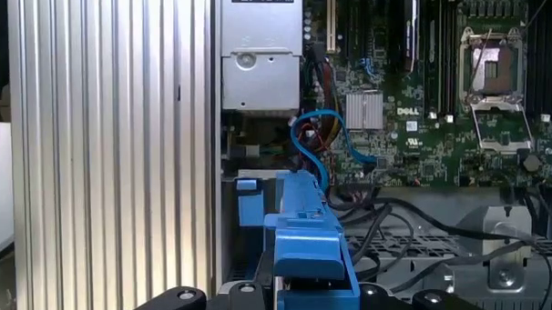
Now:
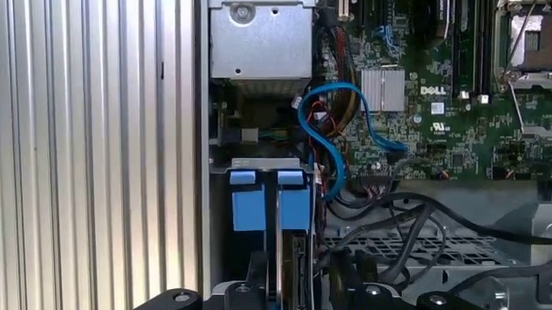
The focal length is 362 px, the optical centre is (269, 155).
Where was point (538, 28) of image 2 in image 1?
[496, 59]
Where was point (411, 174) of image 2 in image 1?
[389, 181]
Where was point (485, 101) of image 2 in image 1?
[450, 120]
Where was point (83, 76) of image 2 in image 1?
[113, 99]
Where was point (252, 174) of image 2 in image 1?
[254, 181]
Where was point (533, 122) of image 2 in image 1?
[493, 137]
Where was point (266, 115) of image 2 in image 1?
[266, 133]
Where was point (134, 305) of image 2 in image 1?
[154, 293]
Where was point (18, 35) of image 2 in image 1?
[59, 65]
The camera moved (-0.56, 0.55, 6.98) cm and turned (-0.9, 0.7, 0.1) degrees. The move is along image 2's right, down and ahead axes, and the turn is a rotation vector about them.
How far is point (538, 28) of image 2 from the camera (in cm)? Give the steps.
Same point in image 1: (496, 59)
Lens distortion: small
Corrected for the turn = (496, 59) rotated by (0.9, -0.7, -0.1) degrees = (491, 53)
Parallax in x = 491 − 538 = -47 px
Pixels from centre = 491 − 269 = 222 px
Depth = (focal length × move right − pixels from centre × move ahead) ÷ parallax = (362 × (-0.56) − 222 × 6.98) ÷ (-47) = (-202.72 − 1549.56) ÷ (-47) = -1752.28 ÷ (-47) = 37.3 cm
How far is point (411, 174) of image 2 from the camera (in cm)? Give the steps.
Same point in image 1: (389, 181)
Lens distortion: small
Corrected for the turn = (389, 181) rotated by (0.9, -0.7, -0.1) degrees = (384, 175)
Parallax in x = 384 − 411 = -27 px
Pixels from centre = 384 − 269 = 115 px
Depth = (focal length × move right − pixels from centre × move ahead) ÷ parallax = (362 × (-0.56) − 115 × 6.98) ÷ (-27) = (-202.72 − 802.7) ÷ (-27) = -1005.42 ÷ (-27) = 37.2 cm
